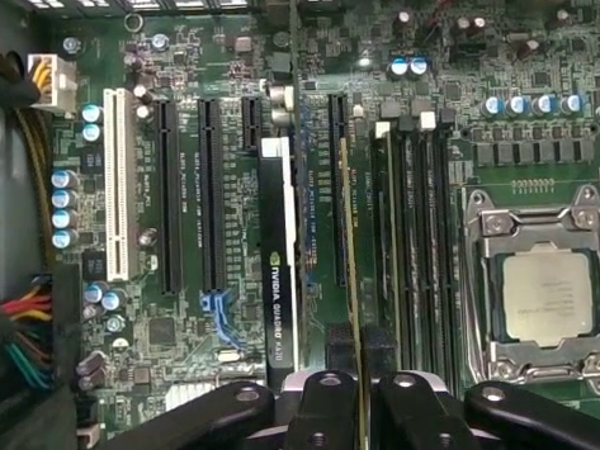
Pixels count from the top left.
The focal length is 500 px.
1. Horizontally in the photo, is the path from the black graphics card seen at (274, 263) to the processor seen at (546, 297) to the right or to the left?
right
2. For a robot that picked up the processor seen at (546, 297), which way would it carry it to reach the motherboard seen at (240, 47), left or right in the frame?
left
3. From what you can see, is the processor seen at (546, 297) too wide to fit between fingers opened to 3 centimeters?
Yes.
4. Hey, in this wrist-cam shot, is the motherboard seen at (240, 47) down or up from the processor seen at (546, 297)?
up
